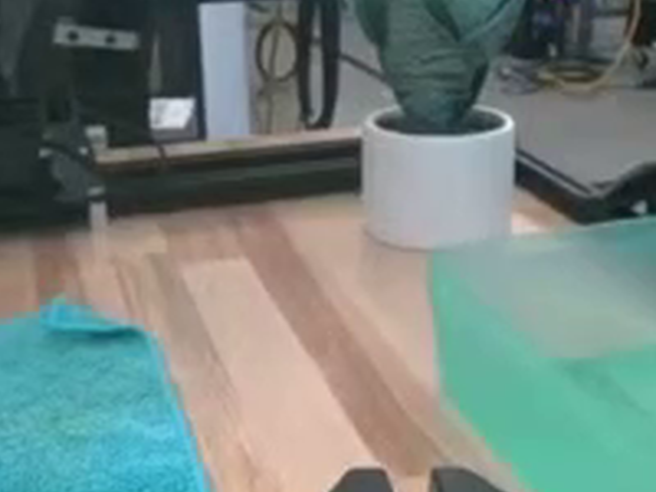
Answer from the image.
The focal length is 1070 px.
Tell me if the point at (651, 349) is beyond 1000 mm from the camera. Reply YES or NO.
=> NO
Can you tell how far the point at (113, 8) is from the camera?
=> The point at (113, 8) has a depth from the camera of 584 mm.
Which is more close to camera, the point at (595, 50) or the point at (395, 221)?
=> In this photo, of the point at (595, 50) and the point at (395, 221), the one closer to the camera is the point at (395, 221).
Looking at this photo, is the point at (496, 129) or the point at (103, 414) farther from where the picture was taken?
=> Of the point at (496, 129) and the point at (103, 414), the more distant from the viewpoint is the point at (496, 129).
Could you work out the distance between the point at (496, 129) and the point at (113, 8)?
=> The Euclidean distance from the point at (496, 129) to the point at (113, 8) measures 255 mm.
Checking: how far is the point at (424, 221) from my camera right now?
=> The camera is separated from the point at (424, 221) by 668 mm.
